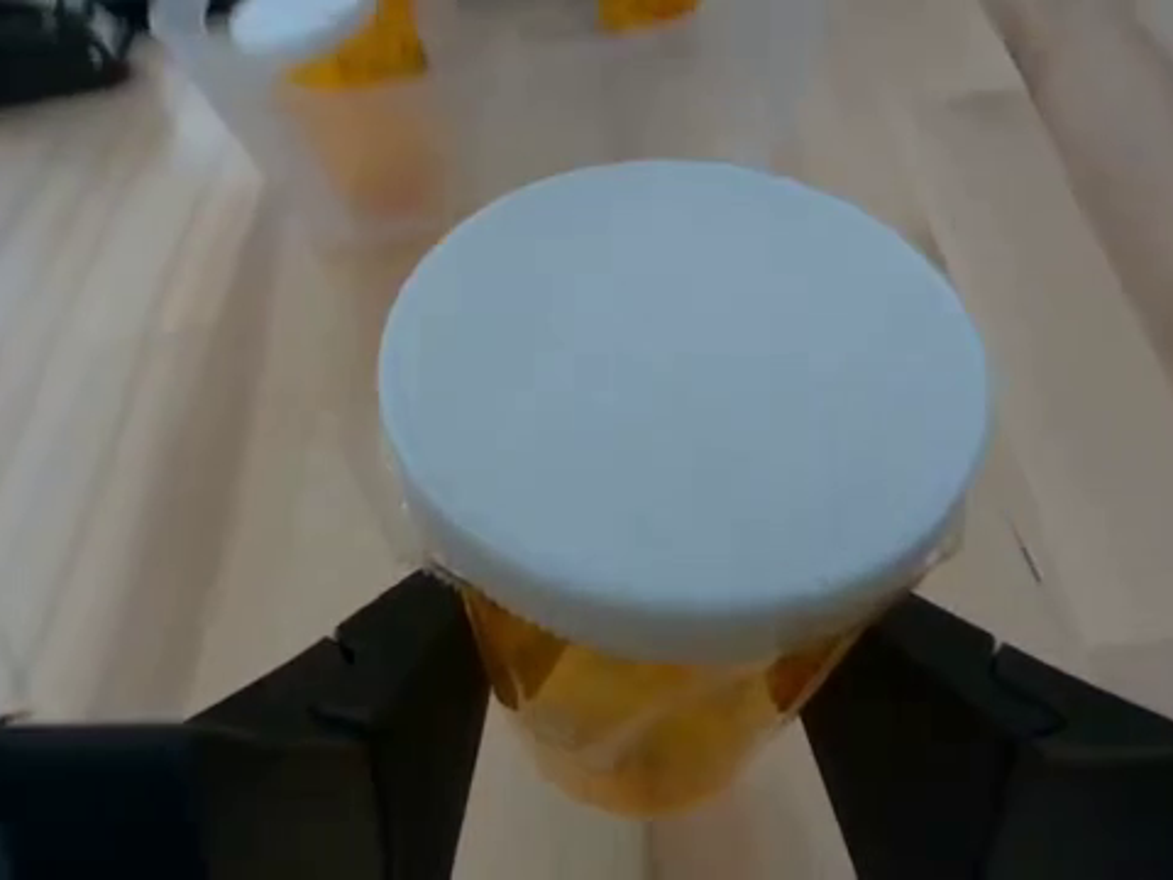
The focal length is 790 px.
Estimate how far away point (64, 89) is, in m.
0.37
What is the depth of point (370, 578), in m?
0.20
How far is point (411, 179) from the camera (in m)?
0.25
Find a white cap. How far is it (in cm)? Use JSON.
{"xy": [685, 358], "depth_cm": 6.4}
